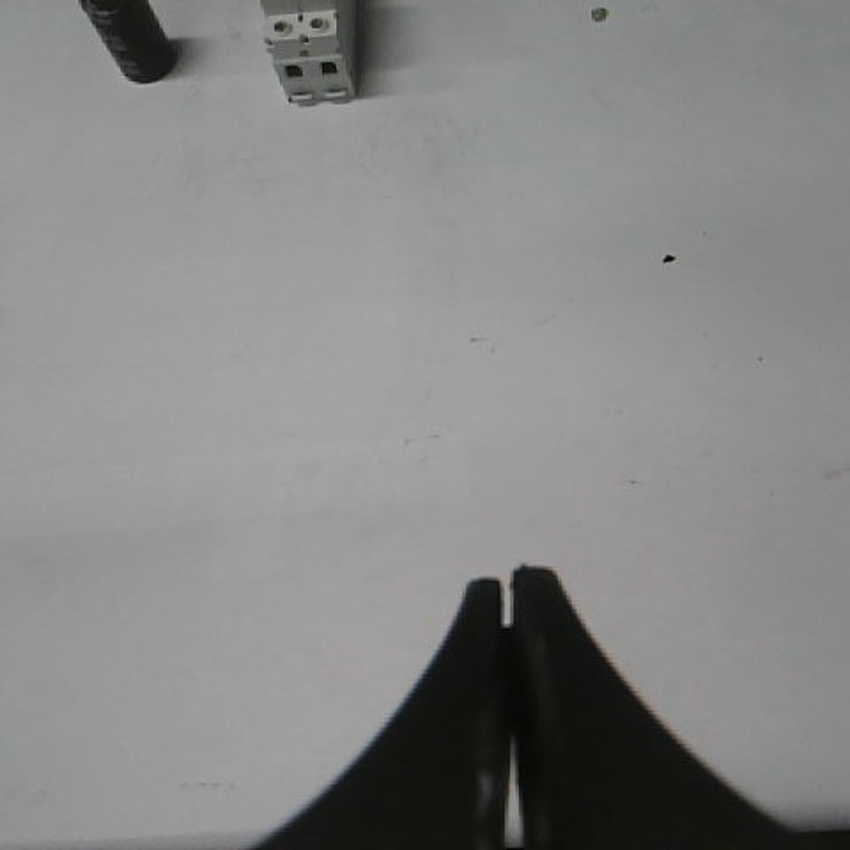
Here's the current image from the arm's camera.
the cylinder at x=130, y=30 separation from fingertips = 43.4 cm
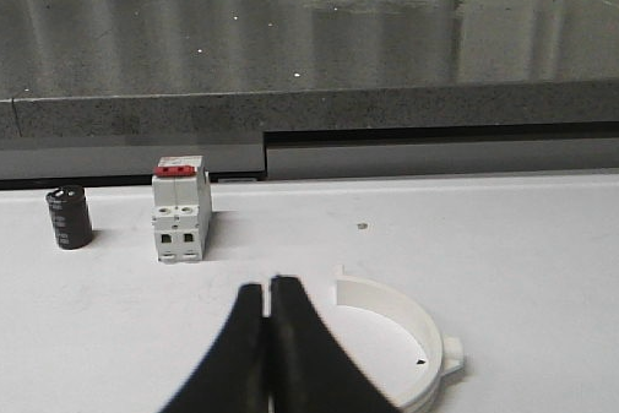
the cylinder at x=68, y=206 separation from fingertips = 40.3 cm
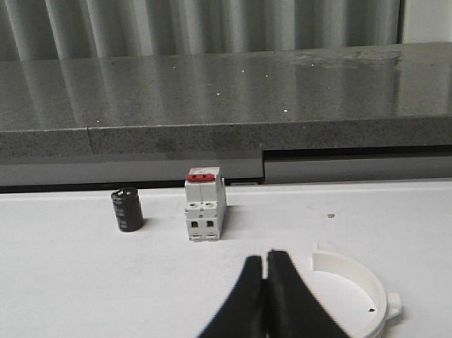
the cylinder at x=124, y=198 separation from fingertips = 40.3 cm
